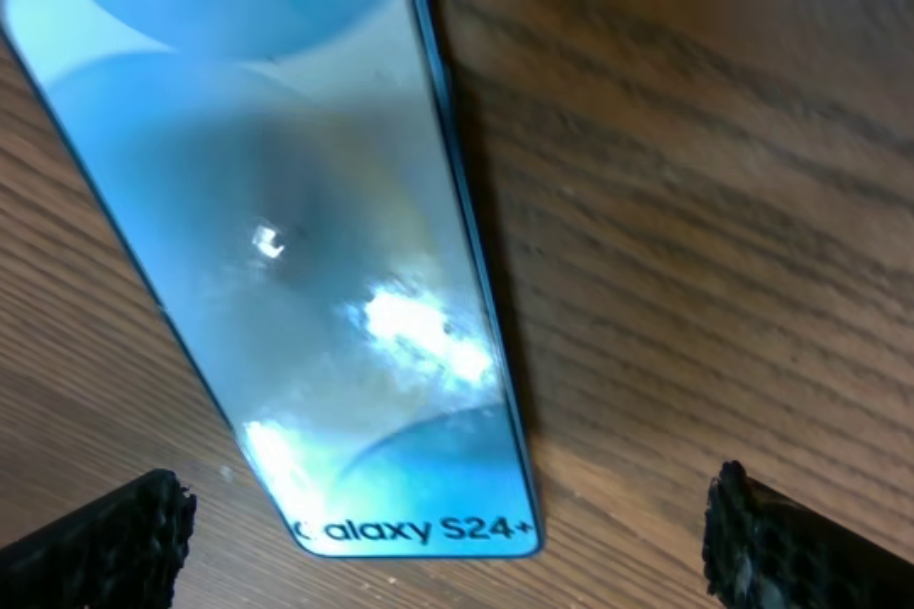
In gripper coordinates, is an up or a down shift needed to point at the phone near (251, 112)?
up

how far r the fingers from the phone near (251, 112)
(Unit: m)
about 0.076 m

